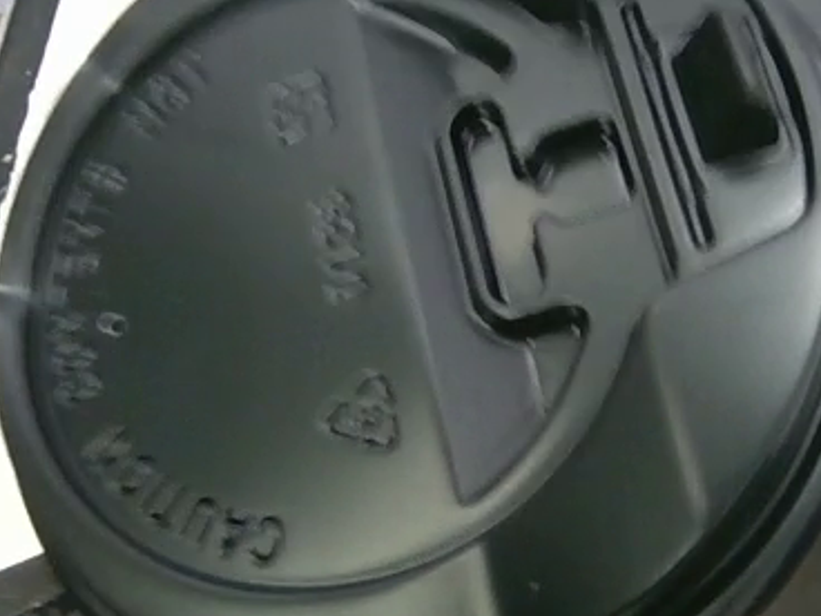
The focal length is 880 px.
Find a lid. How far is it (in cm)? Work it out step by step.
Location: (438, 333)
Edge pixels: (67, 579), (811, 47)
Span in the image = sqrt((811 - 67)^2 + (579 - 47)^2) = 915 px
Physical span ≈ 7.9 cm
Distance from the camera = focal length * physical span / span in the image = 880 * 7.9 / 915 = 7.6 cm
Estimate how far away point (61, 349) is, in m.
0.083
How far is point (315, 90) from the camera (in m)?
0.084
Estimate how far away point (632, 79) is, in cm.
7.4
